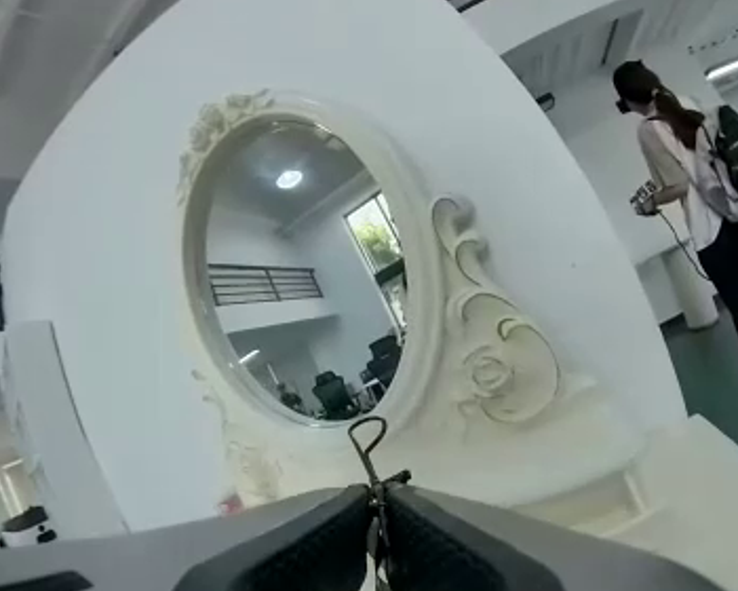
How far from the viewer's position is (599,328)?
1.173ft

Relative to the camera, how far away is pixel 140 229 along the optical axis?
73.0 centimetres

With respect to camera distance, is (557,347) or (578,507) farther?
(557,347)

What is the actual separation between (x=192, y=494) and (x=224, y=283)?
23.44 inches

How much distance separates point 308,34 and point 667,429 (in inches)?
34.29

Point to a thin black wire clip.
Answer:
(374, 528)

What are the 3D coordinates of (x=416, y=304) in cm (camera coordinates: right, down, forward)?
(6.3, 1.2, 41.8)

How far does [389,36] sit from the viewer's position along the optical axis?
462 millimetres

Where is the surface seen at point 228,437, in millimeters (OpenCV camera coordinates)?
(-301, 296, 605)

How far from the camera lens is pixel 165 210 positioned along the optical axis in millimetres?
668

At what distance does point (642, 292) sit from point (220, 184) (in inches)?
30.47

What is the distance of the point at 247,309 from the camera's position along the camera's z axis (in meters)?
0.61

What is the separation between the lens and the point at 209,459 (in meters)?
0.65

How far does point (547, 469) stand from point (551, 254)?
0.872 feet

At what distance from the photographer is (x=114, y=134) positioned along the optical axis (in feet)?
2.72

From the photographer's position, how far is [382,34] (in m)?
0.47

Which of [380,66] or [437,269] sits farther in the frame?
[380,66]

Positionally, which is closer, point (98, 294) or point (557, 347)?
point (557, 347)
